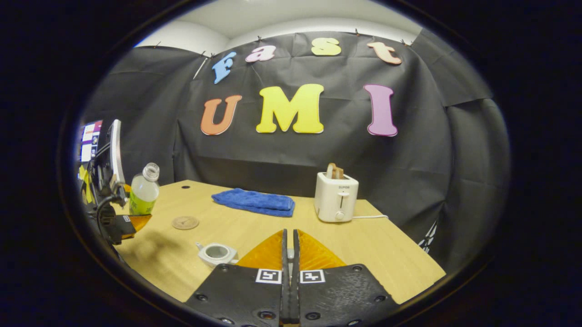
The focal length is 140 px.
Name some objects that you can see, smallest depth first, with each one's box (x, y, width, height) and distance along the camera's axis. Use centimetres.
- white mug: [196, 242, 42, 26]; 18.9 cm
- round wooden coaster: [172, 216, 27, 14]; 31.7 cm
- white toaster: [315, 172, 44, 50]; 43.3 cm
- pink letter: [364, 84, 33, 53]; 53.5 cm
- blue towel: [211, 188, 84, 29]; 53.9 cm
- yellow letter: [256, 84, 68, 50]; 65.2 cm
- orange letter: [201, 95, 41, 40]; 79.5 cm

